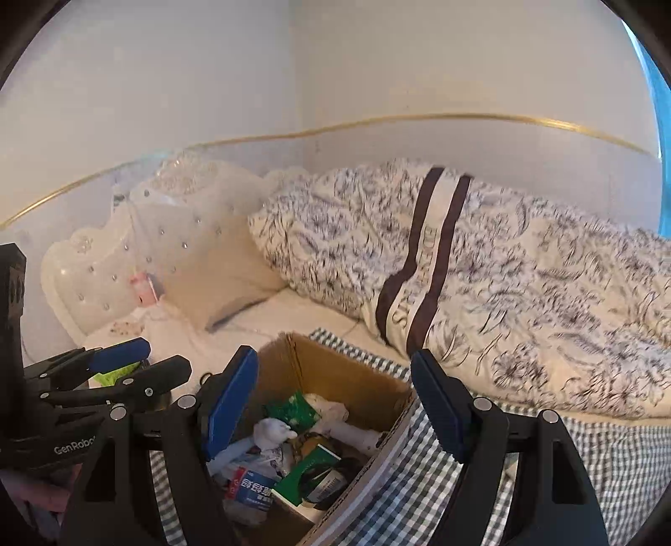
The photo places the spot at 453,77 at a depth of 30.7 inches.
Of the spot at 204,418 and the spot at 304,129, the more remote from the camera is the spot at 304,129.
Comparing the spot at 215,366 and the spot at 267,321, the smaller distance from the camera belongs to the spot at 215,366.
Between the spot at 127,317 and the spot at 345,129, the lens is nearest to the spot at 127,317.
